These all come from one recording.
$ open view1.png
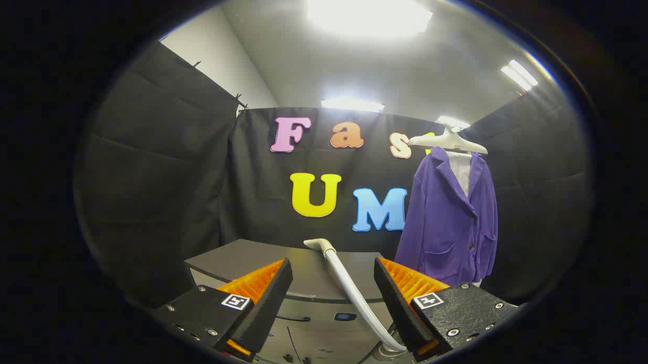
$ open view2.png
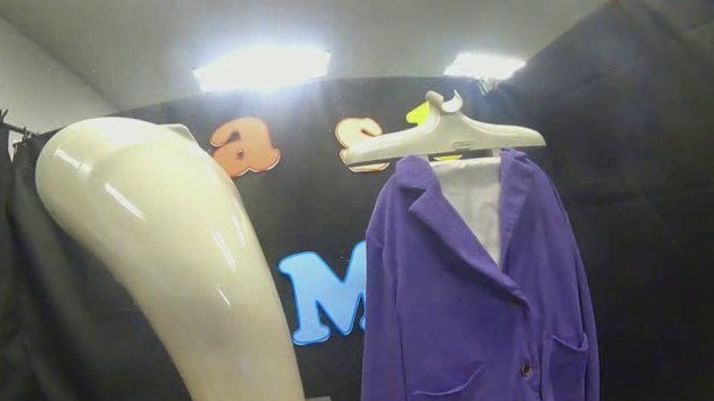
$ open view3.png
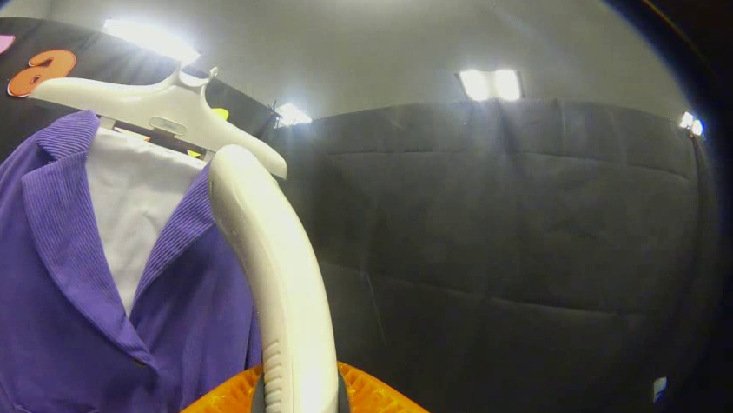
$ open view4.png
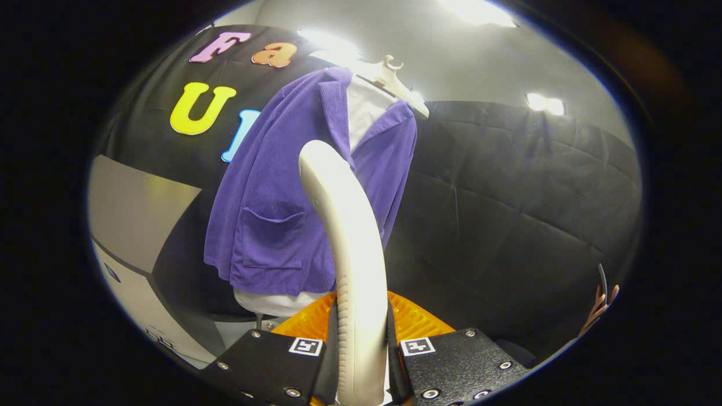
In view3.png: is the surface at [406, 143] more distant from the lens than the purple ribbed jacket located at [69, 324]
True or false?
True.
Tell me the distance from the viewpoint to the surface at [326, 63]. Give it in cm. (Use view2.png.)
Estimated at 249.6 cm.
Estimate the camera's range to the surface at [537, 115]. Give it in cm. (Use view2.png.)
Depth: 77.4 cm.
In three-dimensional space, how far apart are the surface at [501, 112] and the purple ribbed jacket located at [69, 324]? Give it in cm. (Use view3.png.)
They're about 88.1 cm apart.
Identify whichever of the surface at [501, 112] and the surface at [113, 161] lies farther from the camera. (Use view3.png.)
It would be the surface at [501, 112].
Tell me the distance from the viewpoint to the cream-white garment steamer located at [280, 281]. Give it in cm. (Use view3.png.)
About 10.7 cm from the camera.
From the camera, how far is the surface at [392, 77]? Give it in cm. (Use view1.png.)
Close to 182.0 cm.
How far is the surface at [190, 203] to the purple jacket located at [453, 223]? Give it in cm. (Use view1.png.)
That's roughly 110.0 cm.
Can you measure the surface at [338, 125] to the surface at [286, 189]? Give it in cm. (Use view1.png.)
Looks like 61.0 cm.
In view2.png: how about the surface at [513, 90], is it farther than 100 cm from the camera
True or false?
False.
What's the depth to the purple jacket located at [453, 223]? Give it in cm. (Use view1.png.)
About 40.8 cm from the camera.
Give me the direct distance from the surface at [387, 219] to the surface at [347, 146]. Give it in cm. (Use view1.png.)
Roughly 59.3 cm in a straight line.
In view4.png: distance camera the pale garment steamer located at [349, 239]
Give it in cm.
About 11.3 cm.
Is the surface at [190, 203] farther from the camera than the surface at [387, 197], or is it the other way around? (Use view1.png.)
The surface at [387, 197] is more distant.
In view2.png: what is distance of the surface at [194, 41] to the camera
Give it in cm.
I'd estimate 191.5 cm.
